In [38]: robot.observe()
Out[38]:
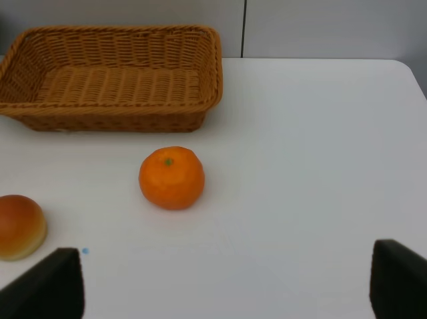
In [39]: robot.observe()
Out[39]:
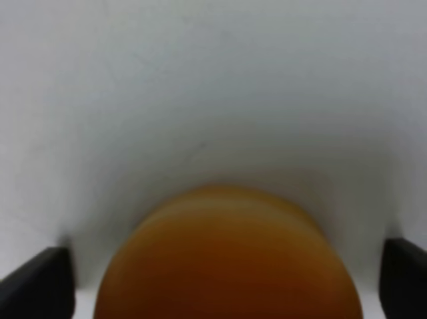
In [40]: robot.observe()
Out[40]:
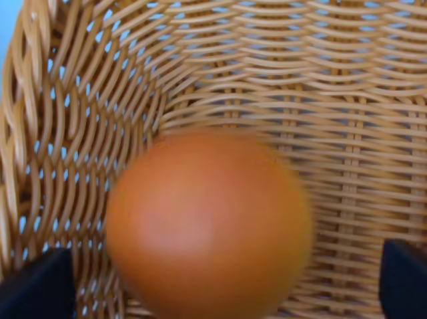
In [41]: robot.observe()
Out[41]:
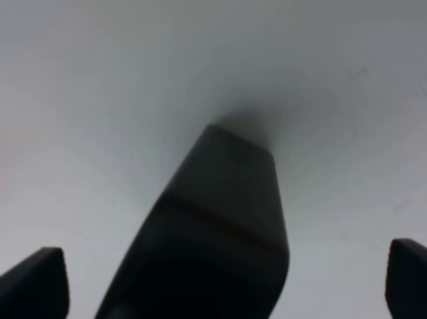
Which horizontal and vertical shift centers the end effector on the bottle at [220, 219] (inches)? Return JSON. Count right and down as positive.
{"right_in": 0, "down_in": -1}
